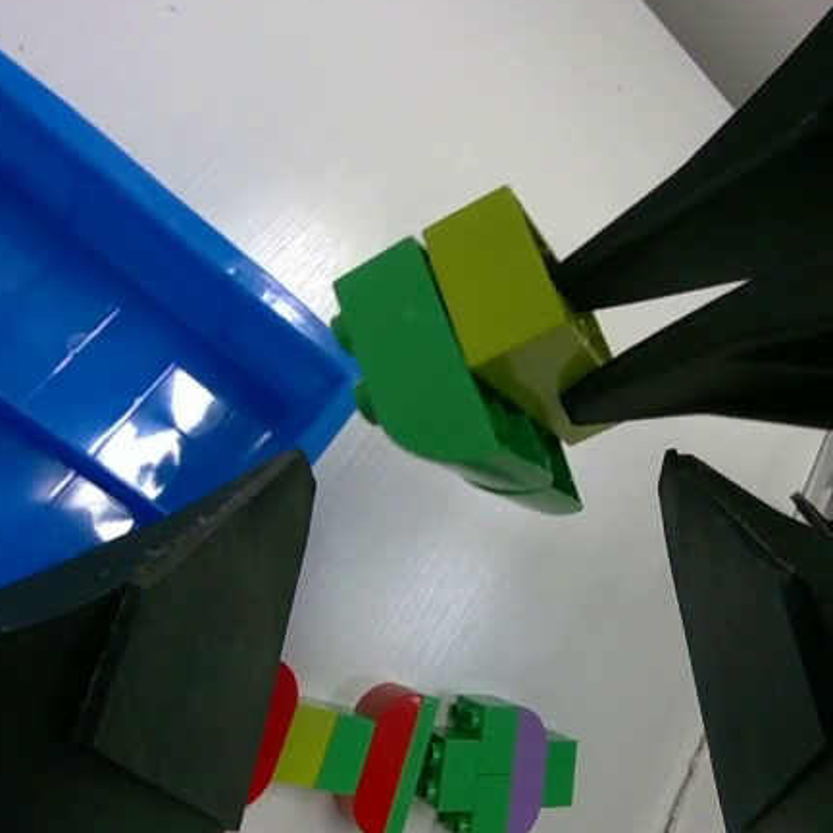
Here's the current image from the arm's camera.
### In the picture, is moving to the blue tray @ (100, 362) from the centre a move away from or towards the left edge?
towards

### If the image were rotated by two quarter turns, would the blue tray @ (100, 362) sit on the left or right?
right

